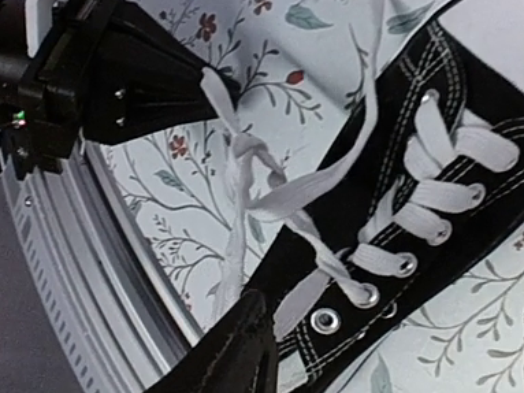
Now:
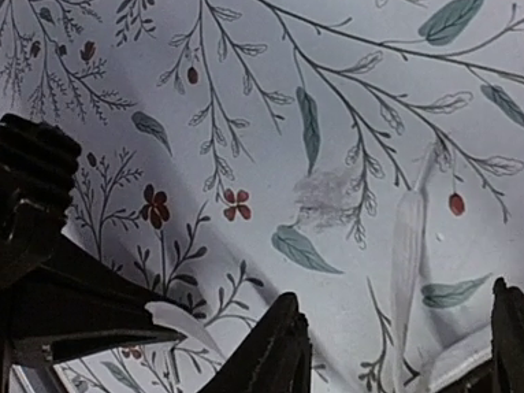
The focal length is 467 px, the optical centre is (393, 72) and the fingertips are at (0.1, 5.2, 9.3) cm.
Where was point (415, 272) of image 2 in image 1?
[382, 8]
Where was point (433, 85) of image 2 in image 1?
out of view
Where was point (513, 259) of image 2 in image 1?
out of view
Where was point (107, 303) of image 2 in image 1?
[172, 58]
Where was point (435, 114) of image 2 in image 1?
out of view
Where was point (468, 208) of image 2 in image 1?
out of view
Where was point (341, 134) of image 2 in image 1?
out of view
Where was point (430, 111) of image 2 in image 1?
out of view
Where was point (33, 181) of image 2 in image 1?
out of view
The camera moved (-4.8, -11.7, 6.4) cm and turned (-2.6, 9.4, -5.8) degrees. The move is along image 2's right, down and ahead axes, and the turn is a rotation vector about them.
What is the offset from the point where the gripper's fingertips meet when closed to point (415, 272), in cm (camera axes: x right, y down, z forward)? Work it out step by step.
Same point in image 1: (382, 8)
Lens distortion: large, but it has little effect on this depth
Corrected for the turn = (382, 8) rotated by (2.6, -9.4, 5.8) degrees = (312, -20)
Shift in y = -20 - 272 = -292 px
Pixels from centre = -20 - 72 = -92 px
Depth = (focal length × move down - pixels from centre × move ahead) / shift = (467 × (-11.7) - (-92) × 6.4) / (-292) = (-5463.9 - (-588.8)) / (-292) = -4875.1 / (-292) = 16.7 cm
Right of the camera ≈ 0.8 cm
Down from the camera ≈ 7.6 cm
From the fingertips = (right, down, depth) - fingertips = (0.8, 7.6, 16.7) - (0.1, 5.2, 9.3) = (0.7, 2.4, 7.4) cm
Between the fingers? no
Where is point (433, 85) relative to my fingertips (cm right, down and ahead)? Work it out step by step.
Same point in image 1: out of view, so can't triangulate
Depth by eye ≈ 17.6 cm
Right of the camera = (x - centre x) × depth / focal length = (433 - 393) × 17.6 / 467 = 1.5 cm
Down from the camera = (y - centre y) × depth / focal length = (85 - 72) × 17.6 / 467 = 0.5 cm
From the fingertips = (right, down, depth) - fingertips = (1.5, 0.5, 17.6) - (0.1, 5.2, 9.3) = (1.4, -4.7, 8.3) cm
Between the fingers? no
